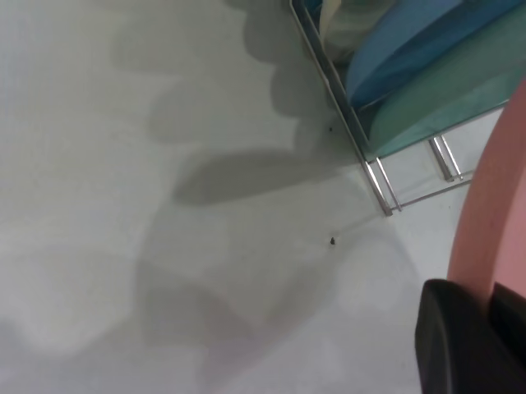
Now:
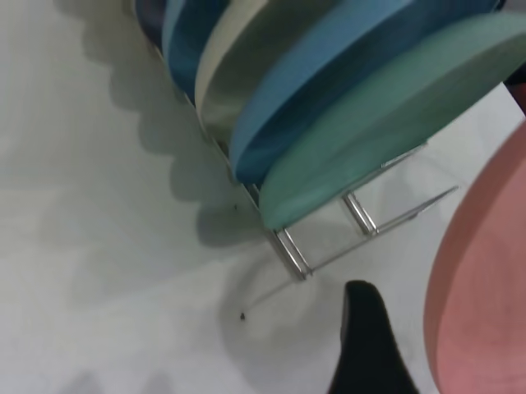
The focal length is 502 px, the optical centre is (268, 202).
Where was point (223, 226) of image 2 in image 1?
[319, 148]
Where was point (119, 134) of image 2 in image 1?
[226, 33]
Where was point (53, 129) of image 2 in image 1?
[164, 15]
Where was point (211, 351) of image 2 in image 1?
[302, 271]
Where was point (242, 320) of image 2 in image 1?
[332, 245]
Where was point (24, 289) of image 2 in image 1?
[134, 177]
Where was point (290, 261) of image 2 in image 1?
[378, 194]
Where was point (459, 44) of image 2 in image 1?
out of view
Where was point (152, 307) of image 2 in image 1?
[251, 217]
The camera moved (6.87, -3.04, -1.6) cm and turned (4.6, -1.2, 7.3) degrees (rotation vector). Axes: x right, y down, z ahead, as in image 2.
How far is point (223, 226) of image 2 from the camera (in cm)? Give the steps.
Same point in image 1: (319, 148)
Lens distortion: small
Corrected for the turn = (319, 148) rotated by (-4.6, 1.2, -7.3) degrees = (325, 182)
Parallax in x = 325 - 223 = 102 px
Pixels from centre = 325 - 268 = 57 px
Depth = (focal length * move right - pixels from centre * move ahead) / parallax = (502 * 6.87 - 57 * (-1.6)) / 102 = (3448.74 - (-91.2)) / 102 = 3539.94 / 102 = 34.7 cm
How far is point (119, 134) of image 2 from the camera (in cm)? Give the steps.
Same point in image 1: (226, 33)
Lens distortion: small
Corrected for the turn = (226, 33) rotated by (-4.6, 1.2, -7.3) degrees = (219, 83)
Parallax in x = 219 - 119 = 100 px
Pixels from centre = 219 - 268 = -49 px
Depth = (focal length * move right - pixels from centre * move ahead) / parallax = (502 * 6.87 - (-49) * (-1.6)) / 100 = (3448.74 - 78.4) / 100 = 3370.34 / 100 = 33.7 cm
